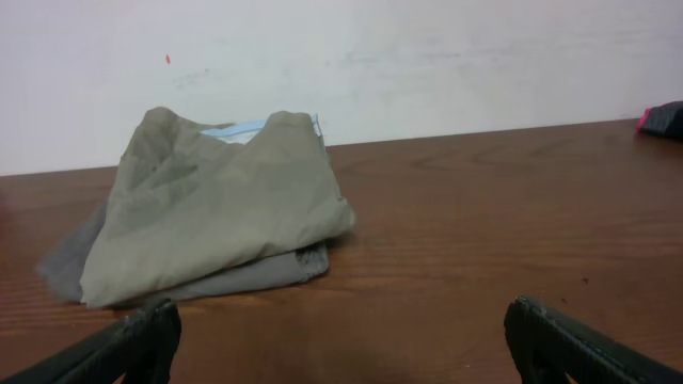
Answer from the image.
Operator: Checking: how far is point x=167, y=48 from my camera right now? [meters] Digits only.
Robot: 0.516
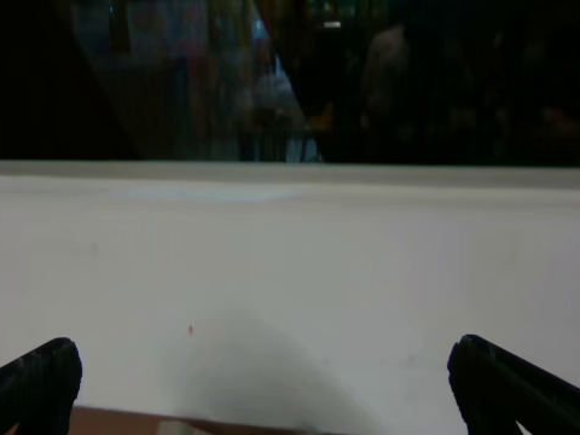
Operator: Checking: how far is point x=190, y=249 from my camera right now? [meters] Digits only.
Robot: 0.451
